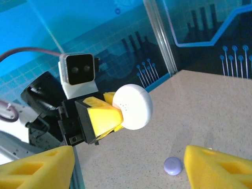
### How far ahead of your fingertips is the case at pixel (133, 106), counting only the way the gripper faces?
About 0.065 m.

